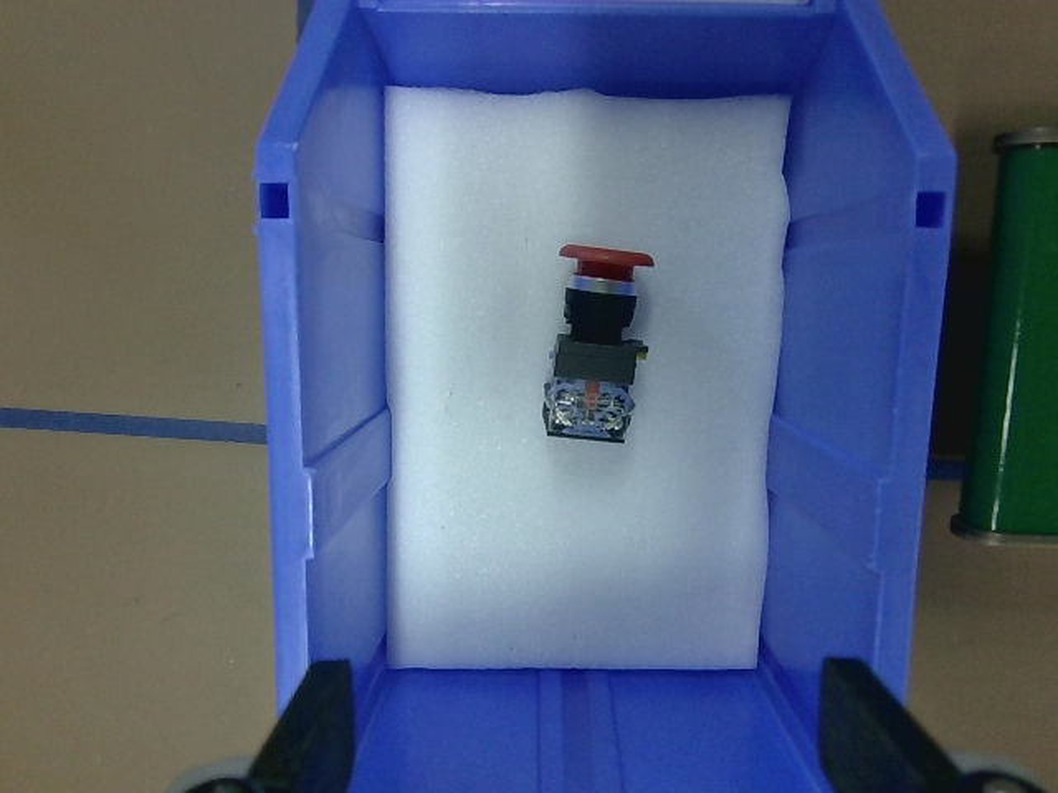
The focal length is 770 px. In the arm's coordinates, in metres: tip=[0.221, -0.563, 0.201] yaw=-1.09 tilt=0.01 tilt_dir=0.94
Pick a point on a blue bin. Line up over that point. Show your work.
Blue bin: at (868, 156)
Where the gripper would land: (565, 484)
Offset right in the picture ≈ 0.098 m
Offset up in the picture ≈ 0.124 m
Picture right, in the arm's axes = (cos(yaw), sin(yaw)) = (cos(-1.09), sin(-1.09)) = (0.462, -0.887)
Picture up, in the arm's axes = (-sin(yaw), cos(yaw)) = (0.887, 0.462)
Move = offset right · picture right + offset up · picture up = 0.098 · (0.462, -0.887) + 0.124 · (0.887, 0.462) = (0.155, -0.030) m
New position = tip + move = (0.221, -0.563) + (0.155, -0.030) = (0.376, -0.593) m
Length of the move = √(0.155² + (-0.030)²) = 0.158 m
Already lined up (within 0.02 m)? 0.158 ≥ 0.02, so no
